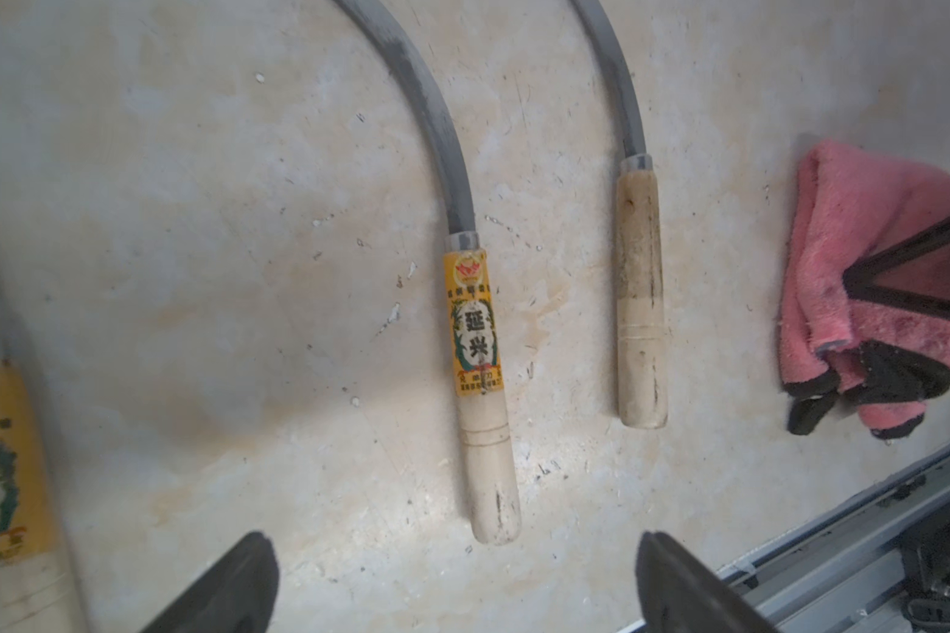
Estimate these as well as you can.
Q: After a left-right flip of the picture, where would the plain wooden handle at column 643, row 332 sit relative to the pink rag: left or right?
A: Right.
Q: Which way, left or right, should the view swing so the shot moves off the plain wooden handle and onto the pink rag?
A: Right.
Q: In a NumPy image array indexed as img[row, col] with row 0 at the top, is the row index of the plain wooden handle smaller than that of the pink rag?
A: No.
